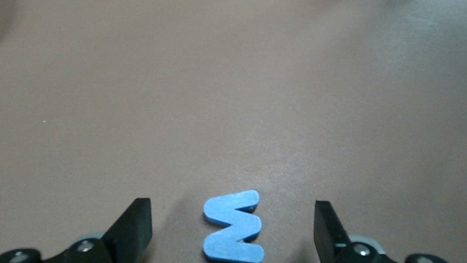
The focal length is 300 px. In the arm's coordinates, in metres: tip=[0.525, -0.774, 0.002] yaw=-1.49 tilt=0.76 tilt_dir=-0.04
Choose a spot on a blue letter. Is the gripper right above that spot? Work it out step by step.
Blue letter: at (226, 245)
Spot straight below the gripper: (232, 216)
Gap right in the image: about -0.003 m
Gap up in the image: about -0.015 m
Image right, in the arm's axes = (cos(yaw), sin(yaw)) = (cos(-1.49), sin(-1.49)) = (0.081, -0.997)
Image up, in the arm's axes = (-sin(yaw), cos(yaw)) = (0.997, 0.081)
Move = gap right * image right + gap up * image up = -0.003 * (0.081, -0.997) + (-0.015) * (0.997, 0.081) = (-0.015, 0.002) m
Target = tip + move = (0.525, -0.774) + (-0.015, 0.002) = (0.510, -0.772) m
Distance to move = sqrt((-0.015)^2 + 0.002^2) = 0.015 m
Lined up (within 0.02 m)? 0.015 < 0.02, so yes
